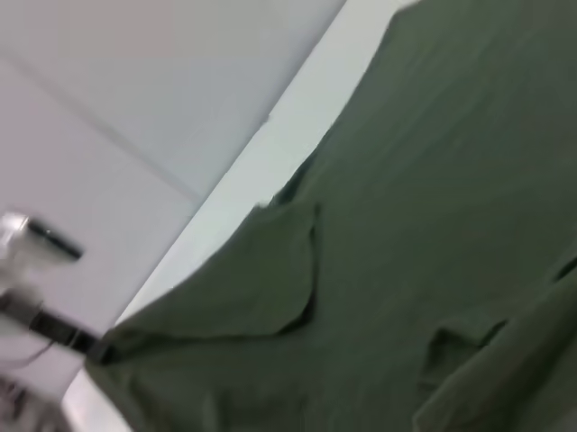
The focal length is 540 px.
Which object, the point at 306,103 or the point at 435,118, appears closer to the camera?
the point at 435,118

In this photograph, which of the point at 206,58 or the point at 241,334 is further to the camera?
the point at 206,58

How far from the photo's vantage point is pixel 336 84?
858mm

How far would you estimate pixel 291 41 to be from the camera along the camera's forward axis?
111.2cm

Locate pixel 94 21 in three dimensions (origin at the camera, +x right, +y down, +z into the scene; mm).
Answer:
(-329, -324, 908)

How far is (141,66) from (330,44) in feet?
1.165

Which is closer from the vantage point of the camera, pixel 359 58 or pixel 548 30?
pixel 548 30

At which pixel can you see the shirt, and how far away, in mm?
(433, 225), 441 mm

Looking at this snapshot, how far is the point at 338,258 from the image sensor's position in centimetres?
51.3

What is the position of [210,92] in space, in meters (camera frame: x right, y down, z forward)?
(-0.154, -0.232, 1.012)

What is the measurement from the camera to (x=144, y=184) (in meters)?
0.944

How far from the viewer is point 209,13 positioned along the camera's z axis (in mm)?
1017

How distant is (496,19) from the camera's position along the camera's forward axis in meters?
0.581

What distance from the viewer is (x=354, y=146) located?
63.4 centimetres

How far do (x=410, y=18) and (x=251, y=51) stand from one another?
1.223 feet

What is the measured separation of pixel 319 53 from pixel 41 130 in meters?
0.524

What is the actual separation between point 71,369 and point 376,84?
0.654m

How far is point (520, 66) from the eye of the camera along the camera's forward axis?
48.7cm
